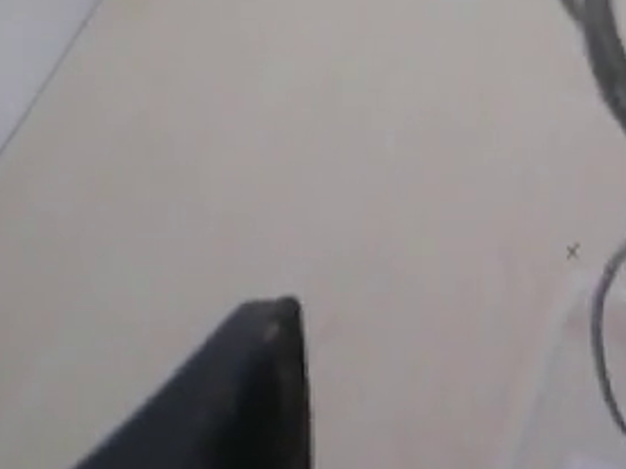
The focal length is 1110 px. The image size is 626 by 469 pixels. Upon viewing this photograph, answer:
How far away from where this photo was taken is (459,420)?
54.0 cm

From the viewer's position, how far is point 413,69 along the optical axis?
2.071 feet

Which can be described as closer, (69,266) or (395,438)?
(395,438)

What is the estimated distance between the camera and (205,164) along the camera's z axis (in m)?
0.672

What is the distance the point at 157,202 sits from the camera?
676 mm

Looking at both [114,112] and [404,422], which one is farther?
[114,112]

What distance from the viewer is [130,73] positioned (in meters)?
0.729

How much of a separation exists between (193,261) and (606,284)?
0.782 feet

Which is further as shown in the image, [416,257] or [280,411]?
[416,257]

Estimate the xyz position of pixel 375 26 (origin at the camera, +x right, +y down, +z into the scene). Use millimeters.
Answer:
(36, -123, 656)

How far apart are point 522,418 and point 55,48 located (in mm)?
407

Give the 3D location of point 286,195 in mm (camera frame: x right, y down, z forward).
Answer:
(-15, -22, 636)

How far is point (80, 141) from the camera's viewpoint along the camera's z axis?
724 mm

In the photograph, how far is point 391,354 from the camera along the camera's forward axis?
1.868 feet

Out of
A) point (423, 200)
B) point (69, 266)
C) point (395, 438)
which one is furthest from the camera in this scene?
point (69, 266)

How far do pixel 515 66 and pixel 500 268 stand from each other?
0.385 feet

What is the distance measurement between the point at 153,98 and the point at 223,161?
0.078 meters

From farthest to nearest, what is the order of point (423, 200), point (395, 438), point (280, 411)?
point (423, 200), point (395, 438), point (280, 411)

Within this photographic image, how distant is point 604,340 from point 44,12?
1.383ft

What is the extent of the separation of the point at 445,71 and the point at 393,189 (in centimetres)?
7.5

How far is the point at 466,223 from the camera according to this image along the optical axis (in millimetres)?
578

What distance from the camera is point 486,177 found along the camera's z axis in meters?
0.583

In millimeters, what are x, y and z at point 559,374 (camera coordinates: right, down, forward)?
(115, 66, 525)
